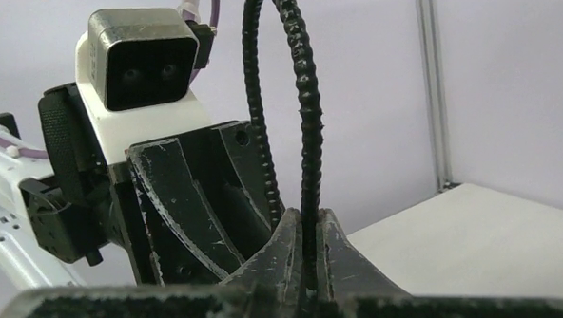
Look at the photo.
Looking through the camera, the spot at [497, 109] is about 821 millimeters away.
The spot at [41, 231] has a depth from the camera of 303 millimeters.
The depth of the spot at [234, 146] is 198 millimeters.
